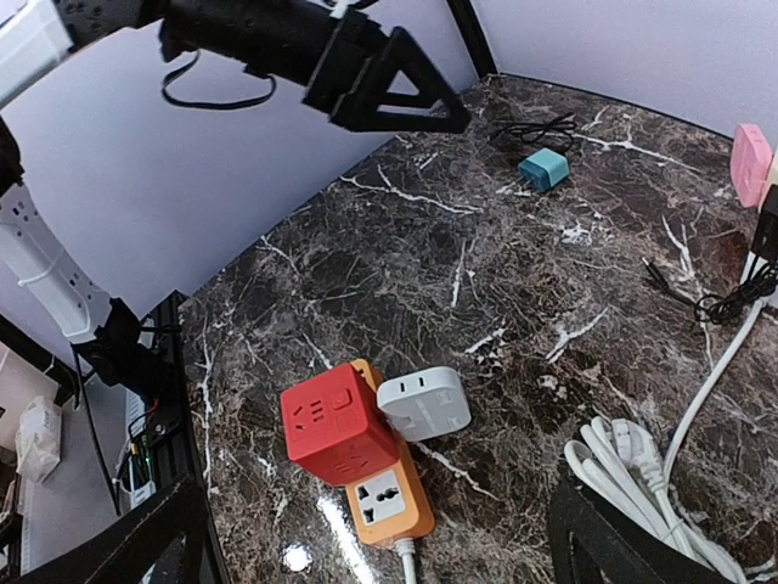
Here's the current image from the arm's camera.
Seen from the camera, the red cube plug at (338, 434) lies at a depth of two hundred fifty-one millimetres.
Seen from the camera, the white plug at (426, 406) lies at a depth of two hundred sixty-six millimetres.
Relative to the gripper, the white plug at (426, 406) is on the right.
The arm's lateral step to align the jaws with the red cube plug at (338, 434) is twenty-five millimetres to the left.
